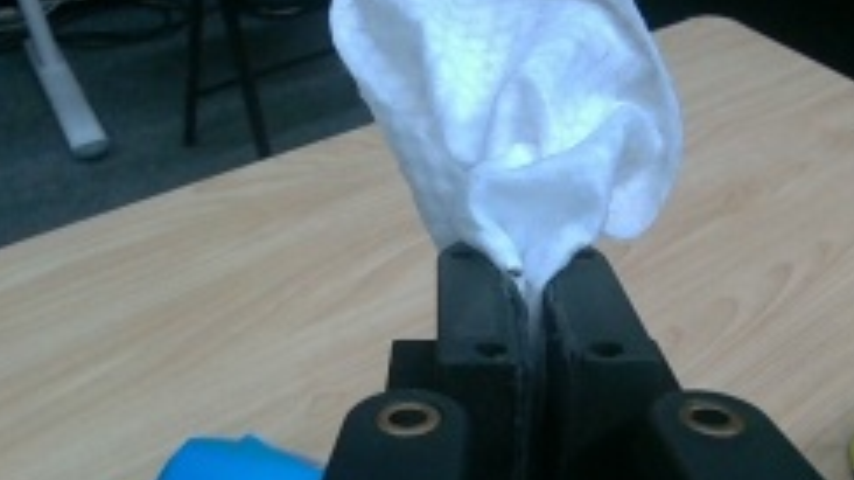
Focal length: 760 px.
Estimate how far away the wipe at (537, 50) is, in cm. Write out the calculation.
Real size: about 4.3 cm
Edges: (382, 128), (632, 3)
Size in pixels = sqrt((632 - 382)^2 + (128 - 3)^2) = 280 px
Distance = focal length * real size / size in pixels = 760 * 4.3 / 280 = 11.7 cm
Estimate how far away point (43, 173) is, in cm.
141.5
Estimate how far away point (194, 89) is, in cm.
135.0
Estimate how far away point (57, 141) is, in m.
1.488
